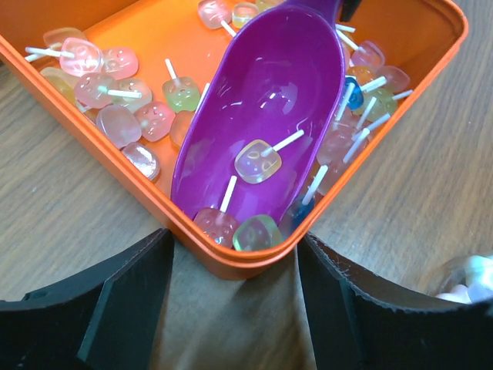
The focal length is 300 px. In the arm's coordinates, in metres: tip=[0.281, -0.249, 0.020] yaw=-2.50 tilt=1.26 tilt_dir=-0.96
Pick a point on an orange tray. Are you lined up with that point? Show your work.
Orange tray: at (420, 34)
Where the gripper would land if it went straight down: (234, 237)
Error right in the picture ≈ 0.111 m
Error up in the picture ≈ 0.123 m
Picture right, in the arm's axes = (cos(yaw), sin(yaw)) = (cos(-2.50), sin(-2.50)) = (-0.801, -0.598)
Picture up, in the arm's axes = (-sin(yaw), cos(yaw)) = (0.598, -0.801)
Move = error right × picture right + error up × picture up = 0.111 × (-0.801, -0.598) + 0.123 × (0.598, -0.801) = (-0.015, -0.165) m
New position = tip + move = (0.281, -0.249) + (-0.015, -0.165) = (0.266, -0.414) m
Distance to move = √((-0.015)² + (-0.165)²) = 0.166 m
Lined up (within 0.02 m)? 0.166 ≥ 0.02, so no
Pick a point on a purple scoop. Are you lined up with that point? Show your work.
Purple scoop: at (276, 85)
Where the gripper would land if it went straight down: (234, 237)
Error right in the picture ≈ 0.019 m
Error up in the picture ≈ 0.077 m
Picture right, in the arm's axes = (cos(yaw), sin(yaw)) = (cos(-2.50), sin(-2.50)) = (-0.801, -0.598)
Picture up, in the arm's axes = (-sin(yaw), cos(yaw)) = (0.598, -0.801)
Move = error right × picture right + error up × picture up = 0.019 × (-0.801, -0.598) + 0.077 × (0.598, -0.801) = (0.031, -0.073) m
New position = tip + move = (0.281, -0.249) + (0.031, -0.073) = (0.312, -0.322) m
Distance to move = √(0.031² + (-0.073)²) = 0.079 m
Lined up (within 0.02 m)? 0.079 ≥ 0.02, so no
